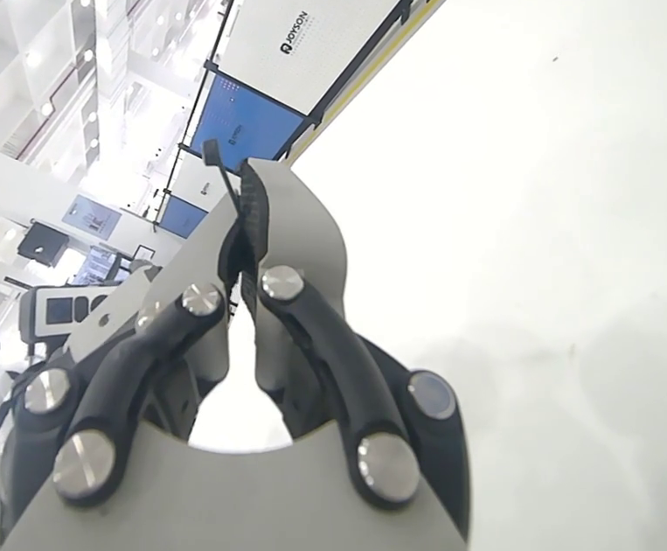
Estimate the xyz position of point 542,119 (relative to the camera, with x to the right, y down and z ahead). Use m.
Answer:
(0.120, -0.095, 0.248)

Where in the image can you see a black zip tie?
[218,158]

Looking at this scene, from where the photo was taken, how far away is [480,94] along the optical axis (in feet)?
1.009

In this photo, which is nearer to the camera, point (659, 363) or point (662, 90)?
point (659, 363)

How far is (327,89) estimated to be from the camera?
2751 millimetres

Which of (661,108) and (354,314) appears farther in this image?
(354,314)

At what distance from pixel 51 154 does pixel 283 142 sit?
17.113 feet

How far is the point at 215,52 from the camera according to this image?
2.545 m

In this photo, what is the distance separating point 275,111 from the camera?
9.639 feet

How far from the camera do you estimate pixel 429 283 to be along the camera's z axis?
0.928 ft

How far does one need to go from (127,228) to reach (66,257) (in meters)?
1.267

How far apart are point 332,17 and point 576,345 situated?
2.604m

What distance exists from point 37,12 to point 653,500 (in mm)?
7473

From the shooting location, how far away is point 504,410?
0.208m

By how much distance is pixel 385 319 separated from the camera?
310 millimetres

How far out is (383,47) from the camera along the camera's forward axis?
2.391m

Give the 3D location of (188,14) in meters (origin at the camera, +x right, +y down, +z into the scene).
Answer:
(-2.571, -4.800, 6.098)

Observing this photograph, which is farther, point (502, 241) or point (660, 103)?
point (502, 241)
